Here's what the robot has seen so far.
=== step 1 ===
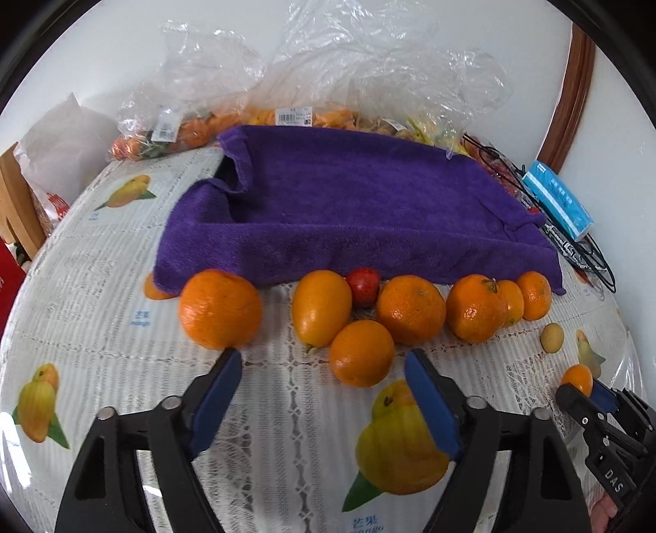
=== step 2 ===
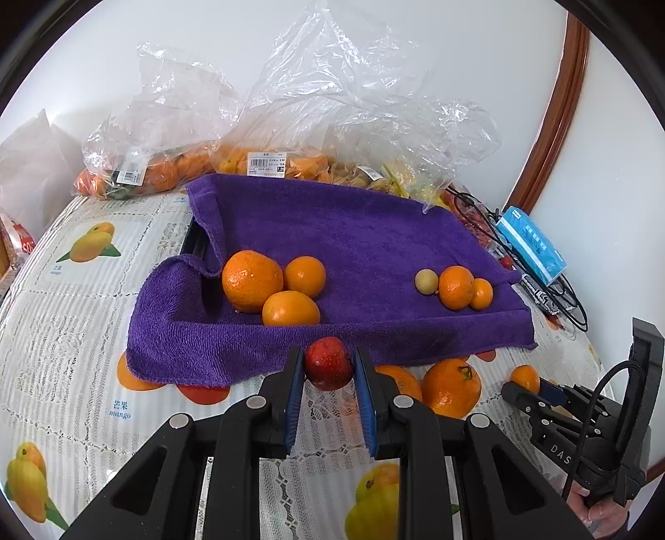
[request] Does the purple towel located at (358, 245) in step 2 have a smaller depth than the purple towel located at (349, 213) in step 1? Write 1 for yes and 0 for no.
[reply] 0
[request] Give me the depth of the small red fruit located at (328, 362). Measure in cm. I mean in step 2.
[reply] 10.5
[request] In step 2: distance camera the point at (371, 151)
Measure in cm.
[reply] 32.8
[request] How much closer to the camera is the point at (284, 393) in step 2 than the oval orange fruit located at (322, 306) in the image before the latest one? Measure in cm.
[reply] 4.3
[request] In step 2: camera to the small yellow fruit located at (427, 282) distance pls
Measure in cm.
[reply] 23.1
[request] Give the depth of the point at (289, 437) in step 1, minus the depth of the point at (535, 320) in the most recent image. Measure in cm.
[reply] -17.0
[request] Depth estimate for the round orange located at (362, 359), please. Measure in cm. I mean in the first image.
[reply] 11.1
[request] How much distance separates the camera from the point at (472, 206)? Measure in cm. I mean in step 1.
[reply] 26.1
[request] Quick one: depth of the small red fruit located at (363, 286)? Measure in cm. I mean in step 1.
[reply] 14.5
